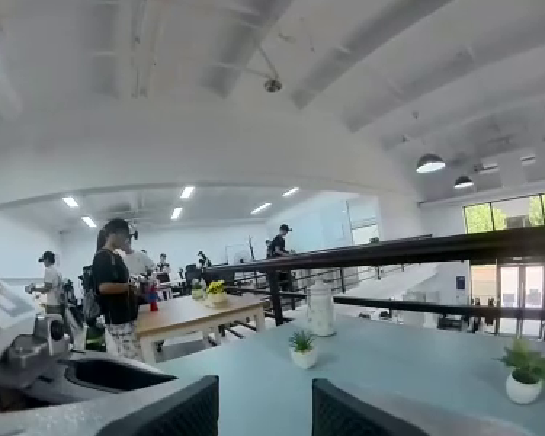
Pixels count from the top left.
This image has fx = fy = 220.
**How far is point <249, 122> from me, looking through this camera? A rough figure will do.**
I'd estimate 355 centimetres.

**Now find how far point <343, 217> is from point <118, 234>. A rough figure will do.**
Just about 479 centimetres.

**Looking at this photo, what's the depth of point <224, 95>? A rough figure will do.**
Close to 338 centimetres.

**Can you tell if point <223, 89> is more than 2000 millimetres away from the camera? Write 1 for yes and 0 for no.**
1

